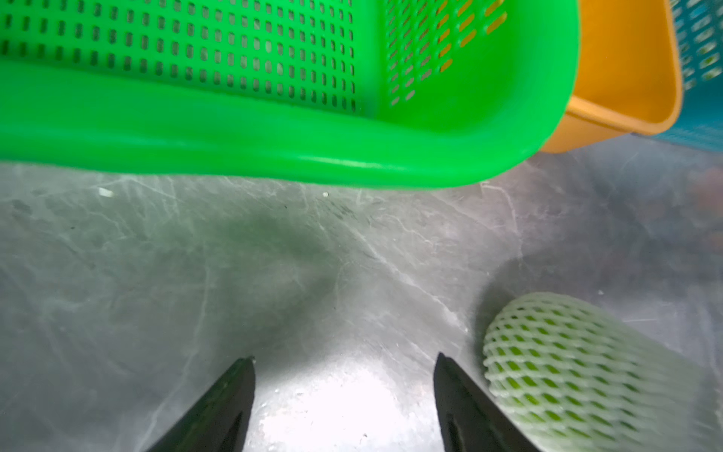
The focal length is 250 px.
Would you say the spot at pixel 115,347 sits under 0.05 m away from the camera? no
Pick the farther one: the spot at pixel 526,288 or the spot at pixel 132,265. the spot at pixel 526,288
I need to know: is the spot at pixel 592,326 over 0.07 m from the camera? yes
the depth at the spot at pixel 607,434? 0.107 m
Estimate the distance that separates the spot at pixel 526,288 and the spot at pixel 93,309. 0.261 m
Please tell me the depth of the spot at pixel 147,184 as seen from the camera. 0.123 m
